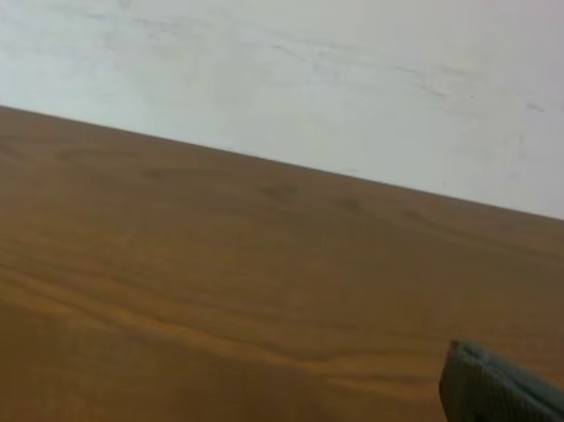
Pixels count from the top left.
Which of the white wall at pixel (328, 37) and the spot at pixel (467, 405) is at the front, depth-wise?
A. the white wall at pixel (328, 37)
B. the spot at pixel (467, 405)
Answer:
B
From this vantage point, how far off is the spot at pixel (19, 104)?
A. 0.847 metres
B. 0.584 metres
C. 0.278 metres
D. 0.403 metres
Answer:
B
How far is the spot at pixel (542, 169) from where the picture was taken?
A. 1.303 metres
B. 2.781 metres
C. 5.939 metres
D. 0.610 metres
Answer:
D
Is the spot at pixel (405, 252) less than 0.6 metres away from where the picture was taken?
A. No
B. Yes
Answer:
B
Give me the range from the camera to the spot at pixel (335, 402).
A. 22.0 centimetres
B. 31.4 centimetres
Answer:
B
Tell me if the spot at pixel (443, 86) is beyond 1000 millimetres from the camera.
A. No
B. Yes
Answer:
A
